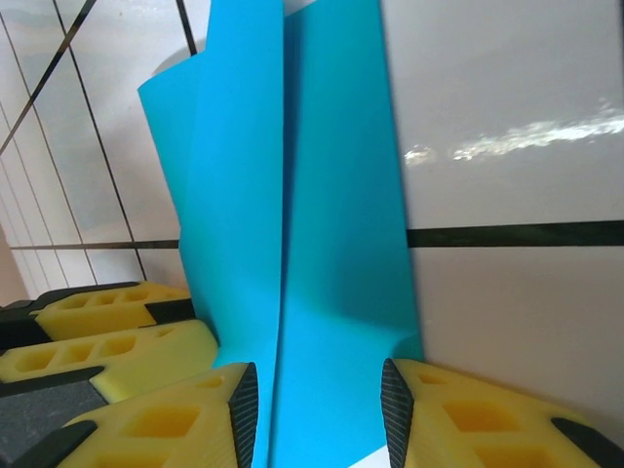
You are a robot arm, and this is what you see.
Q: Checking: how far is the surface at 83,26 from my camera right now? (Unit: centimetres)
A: 16 cm
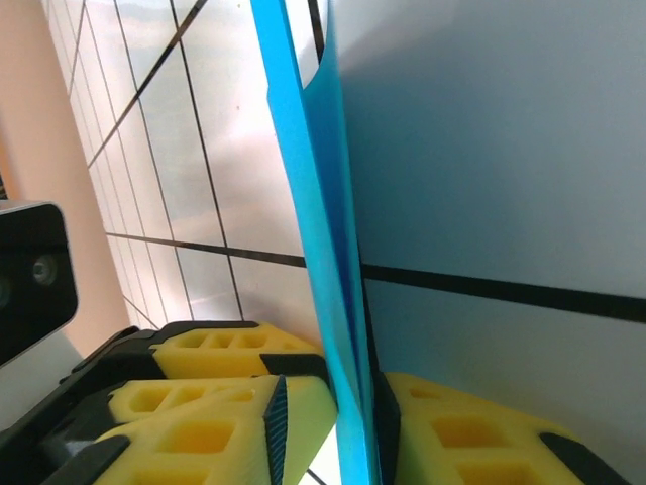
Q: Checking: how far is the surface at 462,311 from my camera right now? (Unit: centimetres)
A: 9 cm
